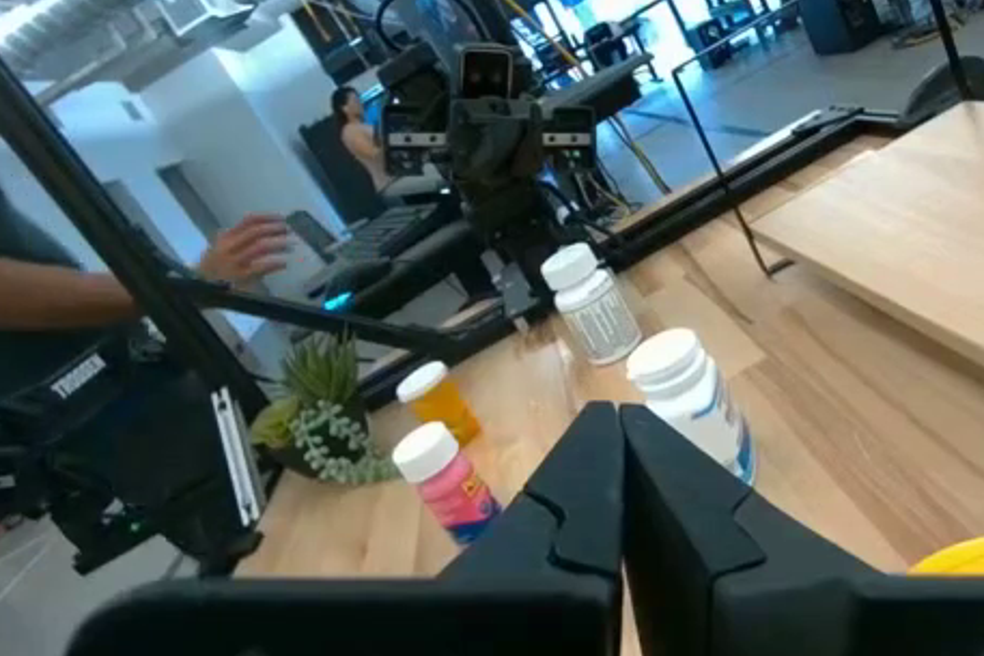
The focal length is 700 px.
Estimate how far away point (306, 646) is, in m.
0.036
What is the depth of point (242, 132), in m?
4.161
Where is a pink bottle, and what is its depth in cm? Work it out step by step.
Position in the image: (436, 467)
Edge pixels: (425, 498), (470, 465)
Span in pixels = √((470 − 425)² + (498 − 465)²) = 56 px
Actual span ≈ 3.4 cm
Depth = focal length × actual span / span in pixels = 700 × 3.4 / 56 = 42.5 cm
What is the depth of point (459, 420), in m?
0.581
